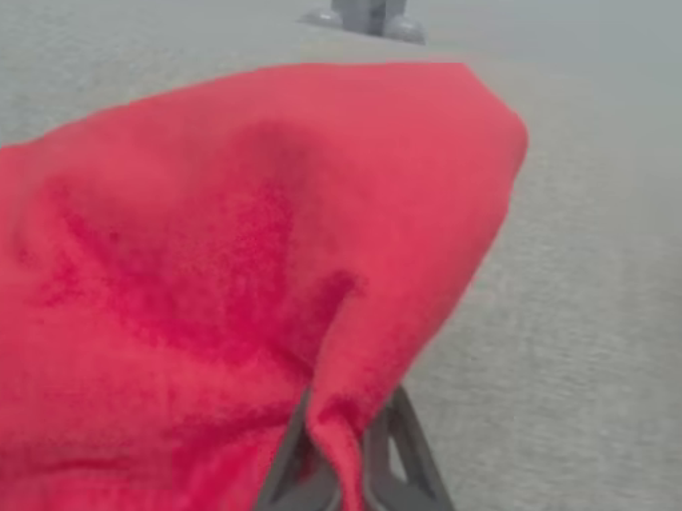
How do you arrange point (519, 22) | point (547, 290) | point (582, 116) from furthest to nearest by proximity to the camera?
point (519, 22) > point (582, 116) > point (547, 290)

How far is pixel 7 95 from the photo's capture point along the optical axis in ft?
0.861

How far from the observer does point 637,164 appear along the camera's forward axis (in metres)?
0.269

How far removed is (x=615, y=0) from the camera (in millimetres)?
576

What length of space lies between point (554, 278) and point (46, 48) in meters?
0.231

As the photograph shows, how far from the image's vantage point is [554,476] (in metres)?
0.163

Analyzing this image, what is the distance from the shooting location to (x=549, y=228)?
0.233 meters

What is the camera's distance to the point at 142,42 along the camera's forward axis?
0.306 meters

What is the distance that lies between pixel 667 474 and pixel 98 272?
0.151m

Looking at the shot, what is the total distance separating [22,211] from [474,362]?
12.4 centimetres

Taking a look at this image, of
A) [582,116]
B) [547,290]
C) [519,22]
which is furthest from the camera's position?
[519,22]

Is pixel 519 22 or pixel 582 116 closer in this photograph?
pixel 582 116

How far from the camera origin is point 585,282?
214 mm

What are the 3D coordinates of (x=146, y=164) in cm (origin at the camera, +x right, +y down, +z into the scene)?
(-4.4, -2.0, 15.0)

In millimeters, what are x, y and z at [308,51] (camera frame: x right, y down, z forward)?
(-16, -93, 319)

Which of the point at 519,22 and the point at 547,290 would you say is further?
the point at 519,22

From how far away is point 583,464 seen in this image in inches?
6.53

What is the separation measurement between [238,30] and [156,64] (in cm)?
5.5

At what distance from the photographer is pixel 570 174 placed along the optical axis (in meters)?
0.258

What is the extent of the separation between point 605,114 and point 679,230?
0.080m

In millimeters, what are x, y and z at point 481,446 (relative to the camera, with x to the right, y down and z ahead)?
(36, 50, 167)

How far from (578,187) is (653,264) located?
0.142 feet
